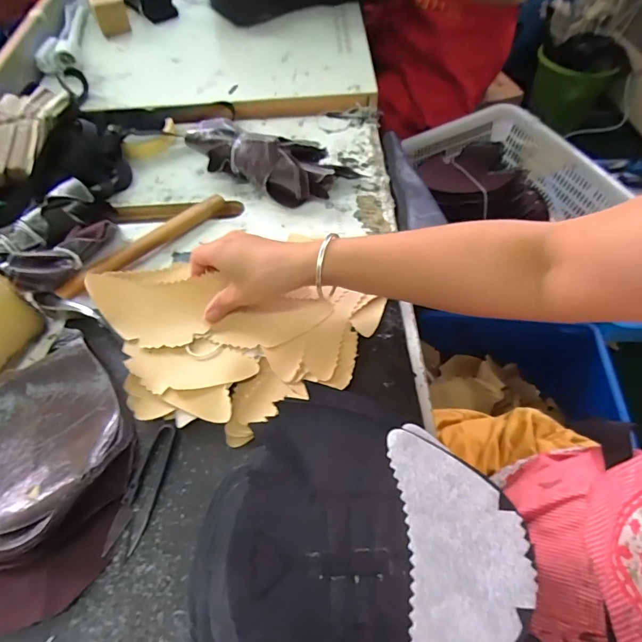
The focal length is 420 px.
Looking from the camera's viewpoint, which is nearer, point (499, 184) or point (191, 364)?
point (191, 364)

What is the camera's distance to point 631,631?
0.228 m

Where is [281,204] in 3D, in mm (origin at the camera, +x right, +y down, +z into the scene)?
(-50, -149, 539)

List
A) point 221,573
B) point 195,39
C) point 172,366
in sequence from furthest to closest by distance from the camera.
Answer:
1. point 195,39
2. point 172,366
3. point 221,573

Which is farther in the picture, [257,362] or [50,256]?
[50,256]

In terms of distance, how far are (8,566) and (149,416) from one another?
0.454 ft

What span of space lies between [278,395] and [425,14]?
34.70 inches

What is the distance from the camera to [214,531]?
25.9cm

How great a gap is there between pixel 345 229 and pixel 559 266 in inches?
10.18

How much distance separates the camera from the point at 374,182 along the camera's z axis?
55.6 centimetres

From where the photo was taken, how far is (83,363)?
1.254 feet

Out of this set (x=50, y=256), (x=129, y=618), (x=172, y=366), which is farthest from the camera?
(x=50, y=256)

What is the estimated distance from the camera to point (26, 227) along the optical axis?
19.06 inches

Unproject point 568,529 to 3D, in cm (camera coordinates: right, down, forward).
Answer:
(18.7, 15.8, 32.1)

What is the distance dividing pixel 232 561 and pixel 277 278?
209mm

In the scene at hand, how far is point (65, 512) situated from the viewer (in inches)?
12.26

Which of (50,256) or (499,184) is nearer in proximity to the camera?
(50,256)

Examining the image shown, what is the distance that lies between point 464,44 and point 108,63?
0.759m

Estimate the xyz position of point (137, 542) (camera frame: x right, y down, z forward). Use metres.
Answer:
(-0.139, 0.168, 0.321)

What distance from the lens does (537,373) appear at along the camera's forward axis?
93.1 centimetres

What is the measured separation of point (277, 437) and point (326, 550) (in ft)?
0.276

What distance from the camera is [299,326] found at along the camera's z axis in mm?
407

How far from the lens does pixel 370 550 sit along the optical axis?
0.265 m
